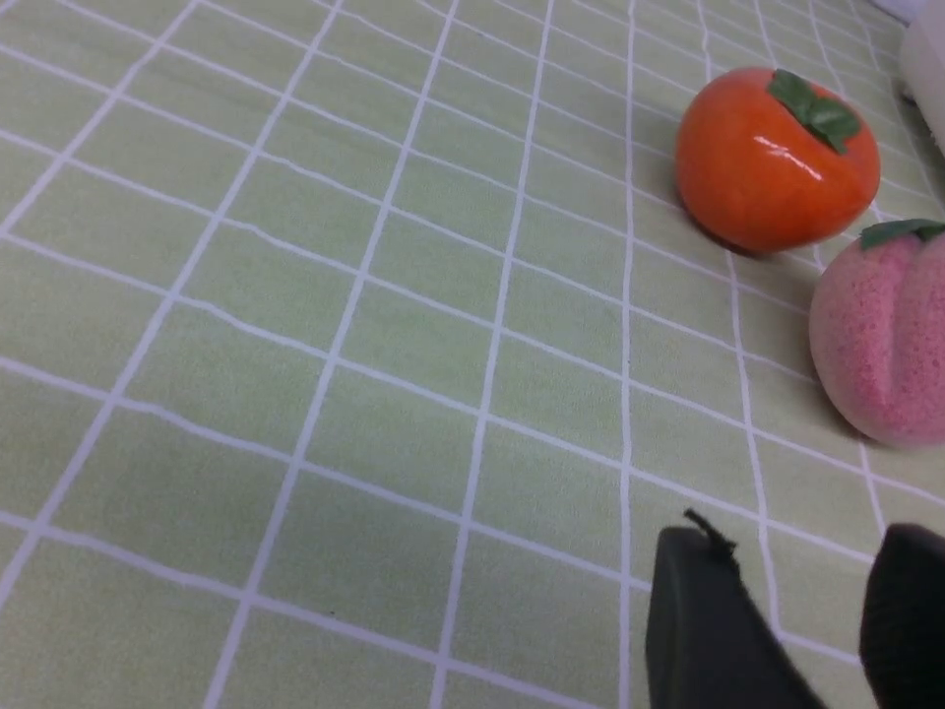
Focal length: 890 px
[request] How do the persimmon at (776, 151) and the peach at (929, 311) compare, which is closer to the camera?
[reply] peach
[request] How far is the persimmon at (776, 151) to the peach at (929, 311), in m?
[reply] 0.087
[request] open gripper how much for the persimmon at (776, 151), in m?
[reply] 0.079
